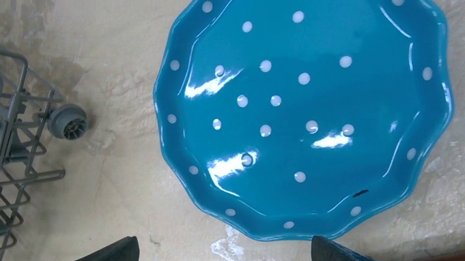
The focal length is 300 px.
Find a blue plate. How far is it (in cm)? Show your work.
Pixel: (303, 97)
Edges: (158, 120), (449, 120)
Span in the image = 449 - 158 = 291 px
True span ~ 19.1 cm
Depth = focal length * true span / span in the image = 300 * 19.1 / 291 = 19.7 cm
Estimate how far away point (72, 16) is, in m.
0.295
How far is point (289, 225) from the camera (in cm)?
20.9
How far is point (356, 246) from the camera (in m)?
0.210
